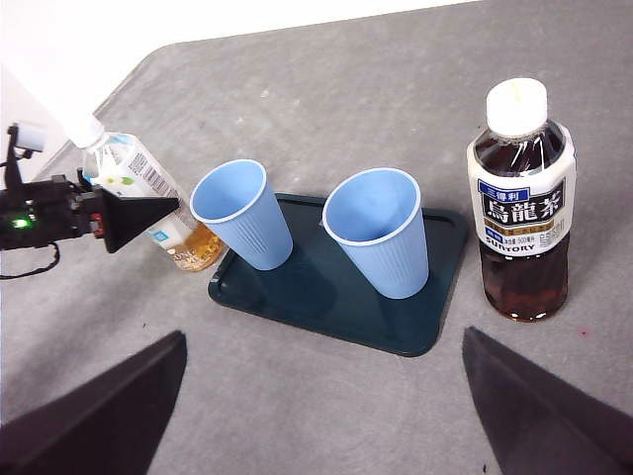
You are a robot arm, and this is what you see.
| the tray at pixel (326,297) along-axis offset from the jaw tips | 0.293 m |
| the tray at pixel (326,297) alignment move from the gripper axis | right 0.002 m; down 0.149 m |
